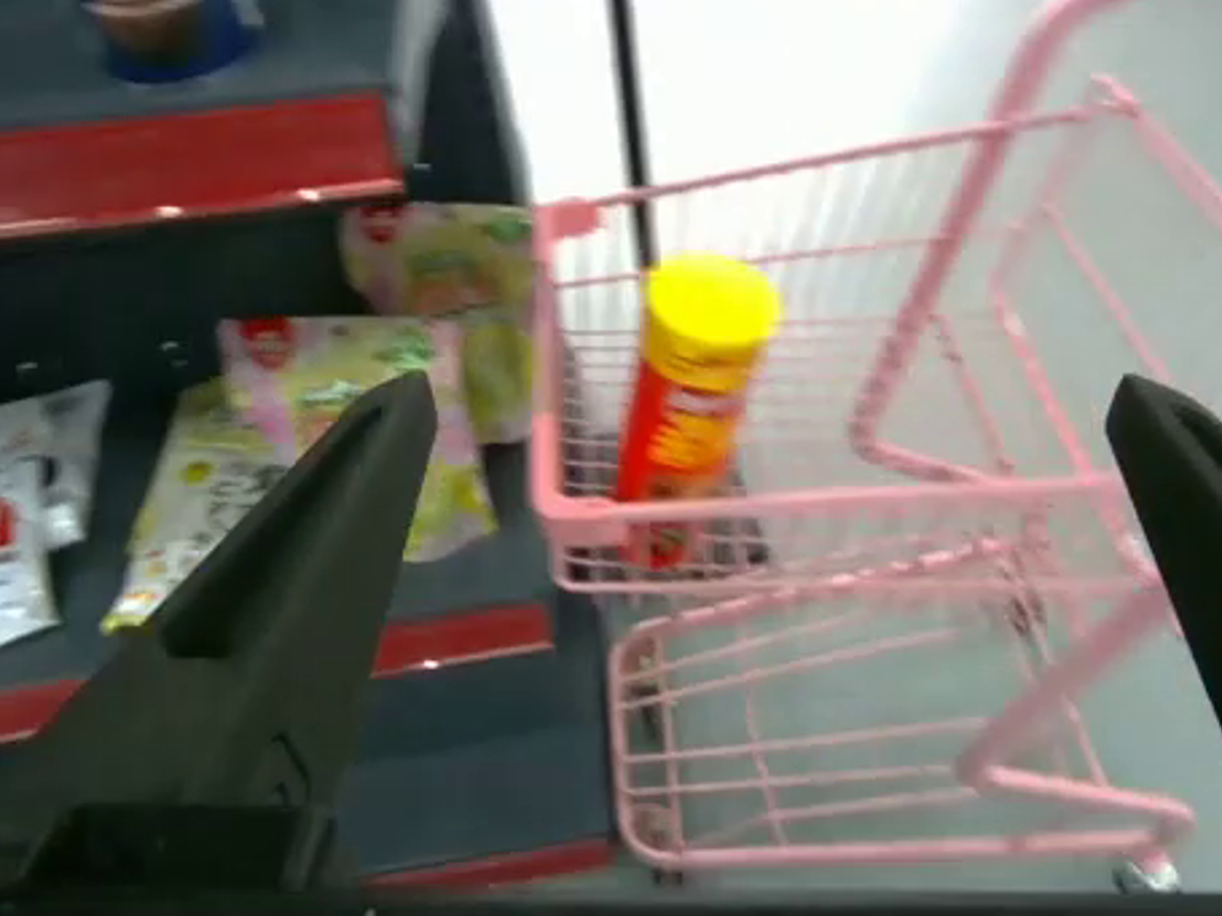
**I'm wondering whether the yellow lid is less wide than 10 centimeters.**
Yes.

**Where along the depth axis is the yellow lid, counting from the camera? Measure in cm. Round it.**
~44 centimeters.

